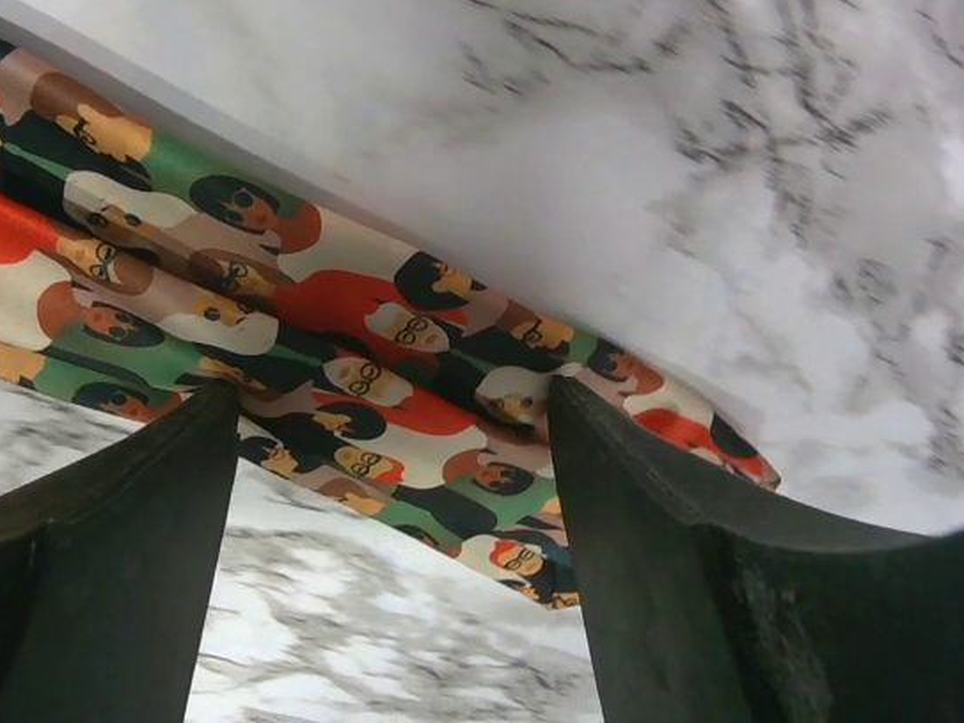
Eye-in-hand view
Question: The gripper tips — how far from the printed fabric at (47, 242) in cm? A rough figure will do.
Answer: 7 cm

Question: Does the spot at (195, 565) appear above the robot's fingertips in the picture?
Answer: no

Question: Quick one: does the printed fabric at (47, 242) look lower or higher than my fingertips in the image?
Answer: higher

